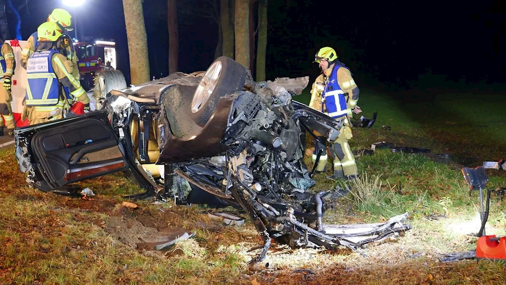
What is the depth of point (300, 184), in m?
5.367
